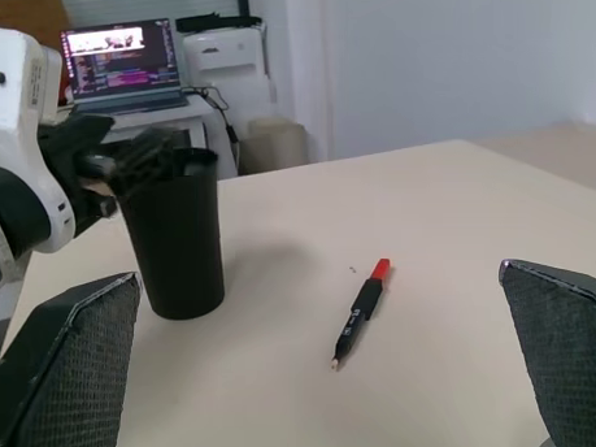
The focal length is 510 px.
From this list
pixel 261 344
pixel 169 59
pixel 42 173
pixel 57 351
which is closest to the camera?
pixel 57 351

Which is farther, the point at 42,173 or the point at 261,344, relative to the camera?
the point at 261,344

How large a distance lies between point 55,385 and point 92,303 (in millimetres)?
17

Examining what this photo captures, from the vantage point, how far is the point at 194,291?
1.216 feet

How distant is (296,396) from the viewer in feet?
0.968

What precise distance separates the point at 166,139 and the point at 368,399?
0.680 ft

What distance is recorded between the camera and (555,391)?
0.082m

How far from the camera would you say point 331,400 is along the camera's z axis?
29.1 centimetres

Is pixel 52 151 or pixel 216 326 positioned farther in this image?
pixel 216 326

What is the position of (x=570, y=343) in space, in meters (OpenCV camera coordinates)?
(0.042, 0.018, 0.079)

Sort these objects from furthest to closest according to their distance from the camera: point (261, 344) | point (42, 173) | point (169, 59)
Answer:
point (169, 59) → point (261, 344) → point (42, 173)

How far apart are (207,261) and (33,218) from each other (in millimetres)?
137

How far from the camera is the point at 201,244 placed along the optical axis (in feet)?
1.177

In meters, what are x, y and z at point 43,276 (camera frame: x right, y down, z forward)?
(-0.231, 0.047, 0.446)

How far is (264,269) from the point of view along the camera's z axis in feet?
1.438

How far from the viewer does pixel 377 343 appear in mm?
337

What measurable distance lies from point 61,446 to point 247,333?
301 mm

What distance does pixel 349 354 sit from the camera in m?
0.329

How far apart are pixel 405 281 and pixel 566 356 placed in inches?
13.02

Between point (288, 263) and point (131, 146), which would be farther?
point (288, 263)

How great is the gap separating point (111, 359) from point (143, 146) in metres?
0.254

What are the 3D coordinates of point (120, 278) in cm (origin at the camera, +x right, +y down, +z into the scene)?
(-3.2, 1.0, 8.9)

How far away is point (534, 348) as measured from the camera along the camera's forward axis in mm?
89
